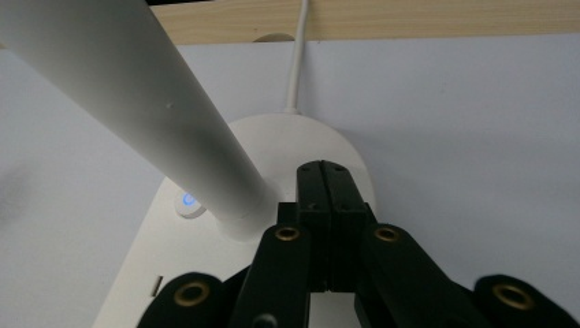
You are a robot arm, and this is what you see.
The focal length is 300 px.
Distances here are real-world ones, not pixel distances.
Q1. Between the spot at [304, 131] and the spot at [491, 174], how far is it?
A1. 87 millimetres

Q2. what is distance of the spot at [40, 213] to the camera
A2. 192 millimetres

Q3. How far is the spot at [54, 189] away from the spot at [275, 77]?
A3. 169 millimetres

Q4. Which lies at the greater depth: the spot at [304, 131] or the spot at [246, 163]?
A4. the spot at [304, 131]

Q5. How far away does the spot at [491, 174] sit from the point where this was shot?
A5. 134 millimetres

Q6. What depth does the camera see the spot at [328, 176] at?
A6. 90 millimetres

Q7. Are the camera and the spot at [275, 77] more than 100 millimetres apart?
A7. yes

